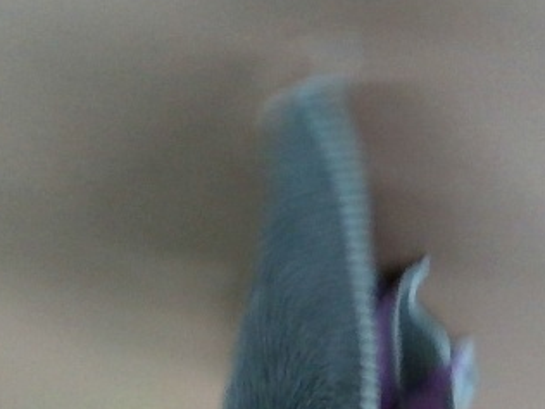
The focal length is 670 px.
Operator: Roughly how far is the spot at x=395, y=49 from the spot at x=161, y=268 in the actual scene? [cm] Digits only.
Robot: 15.6
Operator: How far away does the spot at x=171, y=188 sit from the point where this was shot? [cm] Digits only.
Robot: 31.4
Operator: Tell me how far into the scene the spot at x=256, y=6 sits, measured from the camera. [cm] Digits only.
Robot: 26.7
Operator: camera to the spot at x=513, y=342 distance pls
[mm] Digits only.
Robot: 306
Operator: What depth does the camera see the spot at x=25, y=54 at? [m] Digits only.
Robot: 0.301
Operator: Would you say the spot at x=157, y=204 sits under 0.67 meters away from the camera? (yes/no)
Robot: yes
